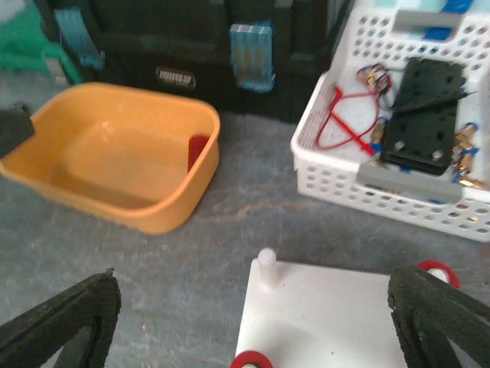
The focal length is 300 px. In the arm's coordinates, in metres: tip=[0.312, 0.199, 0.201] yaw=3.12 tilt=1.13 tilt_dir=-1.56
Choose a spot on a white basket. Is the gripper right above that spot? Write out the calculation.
White basket: pixel (327, 172)
Spot straight below the gripper: (263, 358)
Gap right in the image ≈ 0.066 m
Gap up in the image ≈ 0.149 m
Image right, in the arm's axes = (cos(yaw), sin(yaw)) = (cos(3.12), sin(3.12)) = (-1.000, 0.022)
Image up, in the arm's axes = (-sin(yaw), cos(yaw)) = (-0.022, -1.000)
Move = gap right × image right + gap up × image up = 0.066 × (-1.000, 0.022) + 0.149 × (-0.022, -1.000) = (-0.069, -0.148) m
Goal = tip + move = (0.312, 0.199) + (-0.069, -0.148) = (0.243, 0.051) m
Distance to move = √((-0.069)² + (-0.148)²) = 0.163 m
Lined up (within 0.02 m)? 0.163 ≥ 0.02, so no
